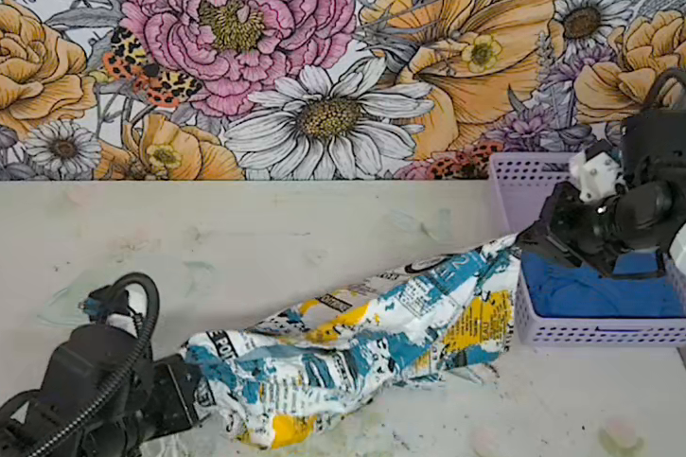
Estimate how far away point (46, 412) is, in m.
0.532
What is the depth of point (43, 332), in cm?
104.7
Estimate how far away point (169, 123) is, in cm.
117.7
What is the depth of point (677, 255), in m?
0.599
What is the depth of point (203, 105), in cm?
115.4
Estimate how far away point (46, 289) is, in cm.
110.6
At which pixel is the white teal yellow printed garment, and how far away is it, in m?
(279, 377), 0.768 m
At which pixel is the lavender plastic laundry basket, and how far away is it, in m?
(526, 183), 1.207 m
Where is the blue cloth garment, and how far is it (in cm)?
(566, 287), 105.4 cm
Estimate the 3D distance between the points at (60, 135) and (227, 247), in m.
0.341
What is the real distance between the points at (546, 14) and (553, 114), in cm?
18.8
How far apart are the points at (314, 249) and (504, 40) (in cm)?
42.5
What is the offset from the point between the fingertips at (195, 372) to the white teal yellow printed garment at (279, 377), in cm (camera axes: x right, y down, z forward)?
8.7, 1.1, 2.7
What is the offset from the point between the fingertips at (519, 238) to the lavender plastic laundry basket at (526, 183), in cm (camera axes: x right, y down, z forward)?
13.2, -10.0, 35.9
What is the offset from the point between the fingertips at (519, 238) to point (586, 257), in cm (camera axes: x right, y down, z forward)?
3.8, 2.2, -9.5
